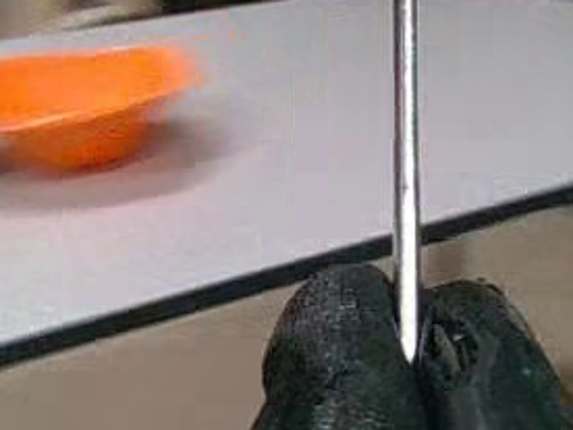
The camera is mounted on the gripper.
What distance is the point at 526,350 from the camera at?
7.4 centimeters.
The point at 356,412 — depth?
6.6 centimeters.
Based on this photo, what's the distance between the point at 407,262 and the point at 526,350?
2.4 centimeters.
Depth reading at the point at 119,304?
44.8 centimeters.
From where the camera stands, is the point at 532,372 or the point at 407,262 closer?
The point at 532,372.
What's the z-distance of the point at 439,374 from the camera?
7.4 centimeters.
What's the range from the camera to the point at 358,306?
8.3 centimeters.
